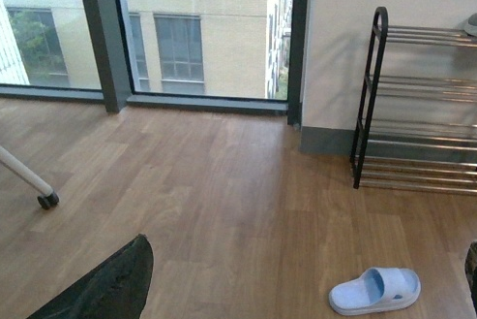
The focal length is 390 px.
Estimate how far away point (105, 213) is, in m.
1.081
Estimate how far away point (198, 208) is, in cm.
111.3
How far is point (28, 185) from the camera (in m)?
1.172
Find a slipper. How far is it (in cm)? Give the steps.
Location: (384, 289)
Edges: (329, 295), (420, 284)
Span in the image = √((420 − 329)² + (295 − 284)²) = 92 px
Actual span ≈ 20.7 cm
Depth = focal length × actual span / span in the image = 390 × 20.7 / 92 = 87.8 cm
